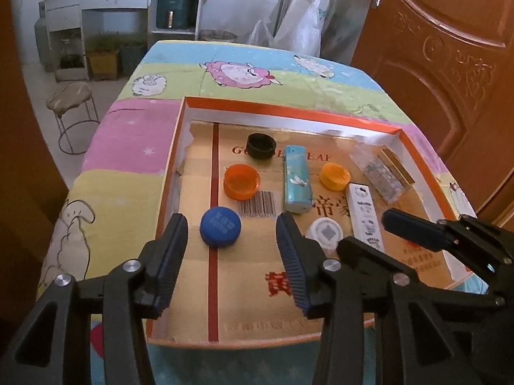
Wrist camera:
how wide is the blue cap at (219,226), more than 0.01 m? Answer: yep
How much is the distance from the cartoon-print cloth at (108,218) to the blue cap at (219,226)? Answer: Approximately 0.089 m.
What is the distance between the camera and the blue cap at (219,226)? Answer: It's about 0.163 m away.
